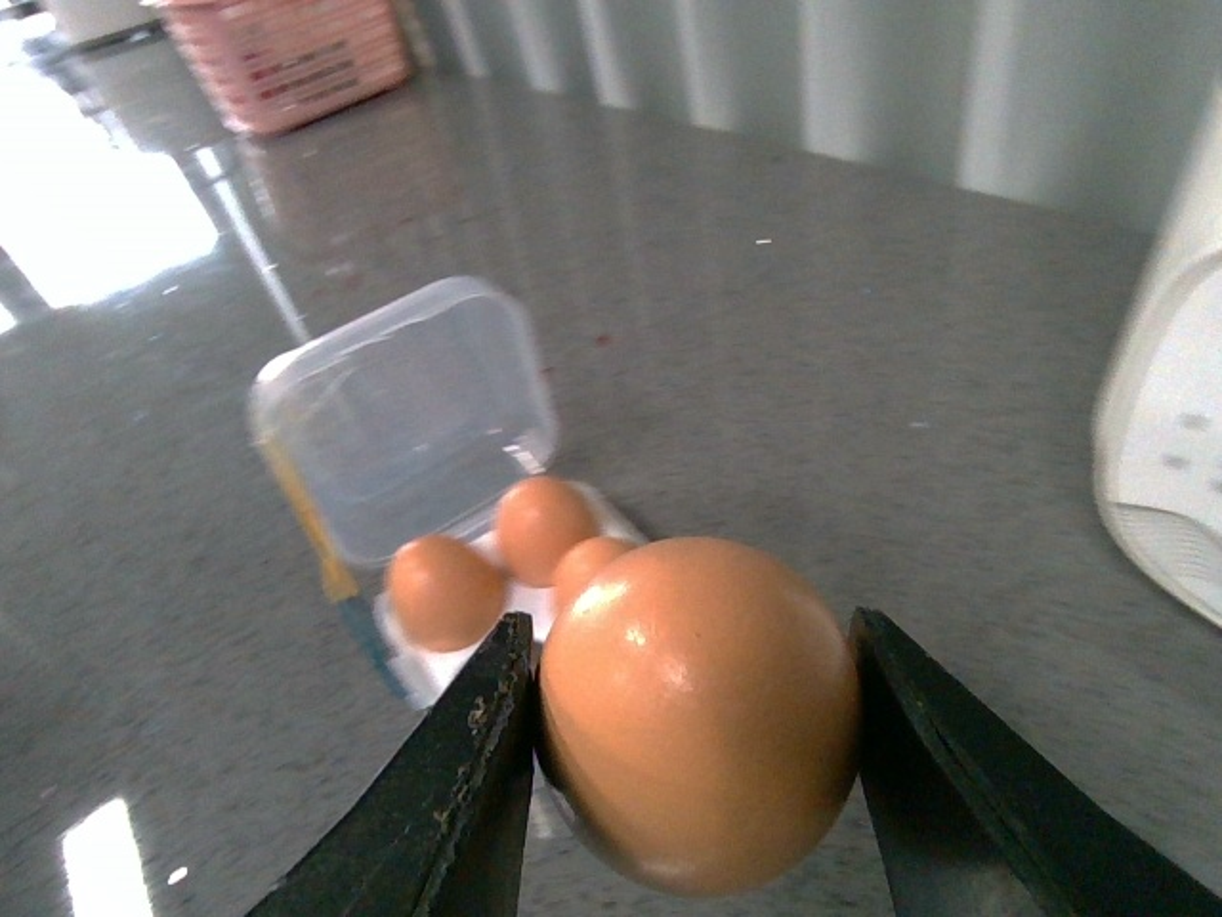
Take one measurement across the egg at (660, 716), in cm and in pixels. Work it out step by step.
Actual size ~ 3.6 cm
Endpoints: (541, 716), (858, 716)
Size in pixels = 858 - 541 = 317 px
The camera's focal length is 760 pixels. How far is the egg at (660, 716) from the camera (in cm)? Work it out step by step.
Depth = focal length * actual size / size in pixels = 760 * 3.6 / 317 = 8.6 cm
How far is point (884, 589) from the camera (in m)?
0.30
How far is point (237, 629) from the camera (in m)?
0.35
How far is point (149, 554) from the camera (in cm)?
40.6
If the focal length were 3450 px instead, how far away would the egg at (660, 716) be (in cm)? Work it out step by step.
Depth = focal length * actual size / size in pixels = 3450 * 3.6 / 317 = 39.2 cm
